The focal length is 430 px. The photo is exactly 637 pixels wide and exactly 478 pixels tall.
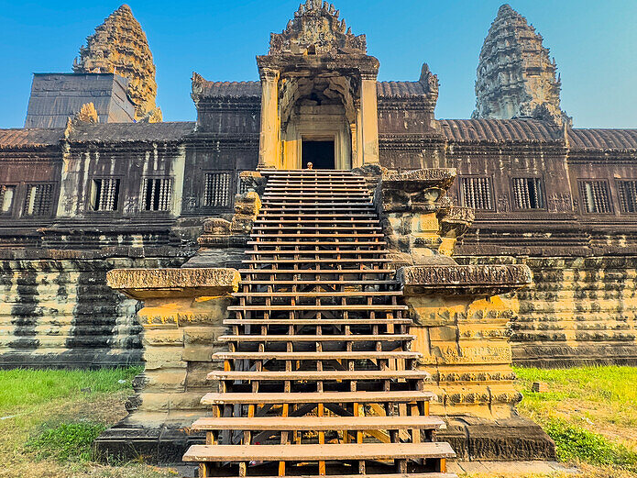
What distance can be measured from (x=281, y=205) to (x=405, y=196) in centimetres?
236

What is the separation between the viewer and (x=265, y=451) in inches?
134

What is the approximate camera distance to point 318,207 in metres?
8.26

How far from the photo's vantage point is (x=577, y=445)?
518cm

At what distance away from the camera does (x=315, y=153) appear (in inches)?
729

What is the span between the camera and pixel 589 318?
436 inches

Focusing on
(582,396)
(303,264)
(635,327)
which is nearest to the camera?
(303,264)

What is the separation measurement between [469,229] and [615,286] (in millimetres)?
6507

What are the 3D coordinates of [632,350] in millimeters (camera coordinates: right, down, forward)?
(7844, 2742, 10782)

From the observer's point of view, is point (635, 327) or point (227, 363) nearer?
point (227, 363)

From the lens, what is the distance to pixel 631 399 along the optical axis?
752cm

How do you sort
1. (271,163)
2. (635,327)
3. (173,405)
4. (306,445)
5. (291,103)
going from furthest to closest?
1. (291,103)
2. (271,163)
3. (635,327)
4. (173,405)
5. (306,445)

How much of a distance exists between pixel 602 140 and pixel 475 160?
7071 mm

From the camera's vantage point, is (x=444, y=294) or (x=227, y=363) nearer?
(x=227, y=363)

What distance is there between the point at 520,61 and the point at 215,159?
25767 millimetres

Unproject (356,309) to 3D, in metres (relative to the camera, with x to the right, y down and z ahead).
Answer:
(0.43, 0.79, 4.96)

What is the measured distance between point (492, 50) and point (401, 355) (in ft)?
122

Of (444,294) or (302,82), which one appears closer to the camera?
(444,294)

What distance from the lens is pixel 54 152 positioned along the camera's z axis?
19.9 meters

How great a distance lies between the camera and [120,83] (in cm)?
3503

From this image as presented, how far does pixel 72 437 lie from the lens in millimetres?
5538

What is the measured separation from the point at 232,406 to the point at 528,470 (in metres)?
3.10

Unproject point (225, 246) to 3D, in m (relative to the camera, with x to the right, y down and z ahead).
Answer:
(-1.54, 0.10, 7.22)
